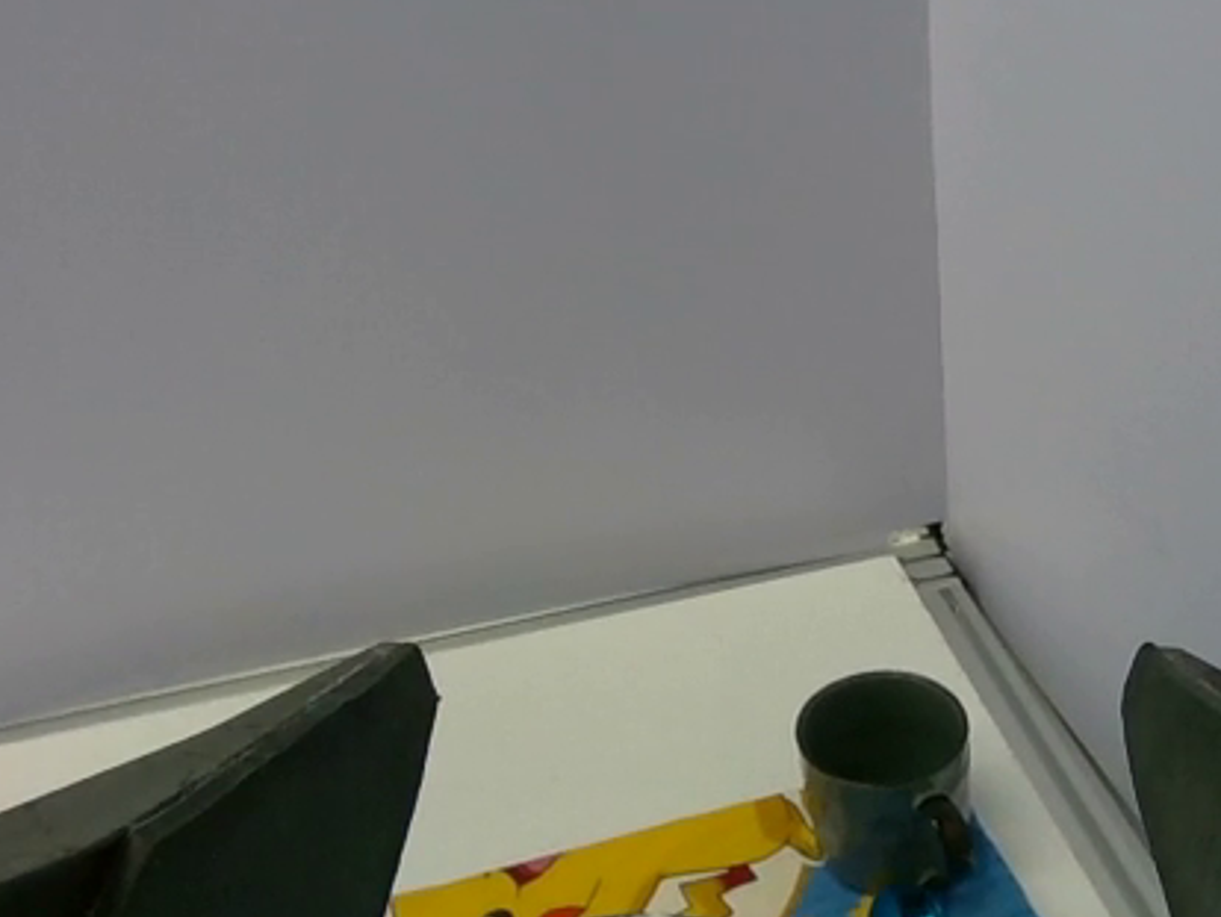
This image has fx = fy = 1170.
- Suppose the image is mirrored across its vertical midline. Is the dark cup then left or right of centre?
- Left
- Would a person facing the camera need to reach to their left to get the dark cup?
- Yes
